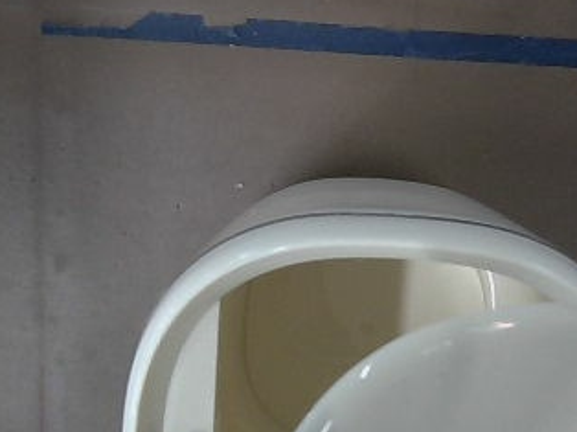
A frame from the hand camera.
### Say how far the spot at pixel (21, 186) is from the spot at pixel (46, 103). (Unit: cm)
3.4 centimeters or so.

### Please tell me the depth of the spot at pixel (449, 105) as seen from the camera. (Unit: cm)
Estimated at 32.2 centimeters.

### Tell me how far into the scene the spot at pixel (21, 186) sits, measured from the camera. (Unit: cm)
About 33.9 centimeters.

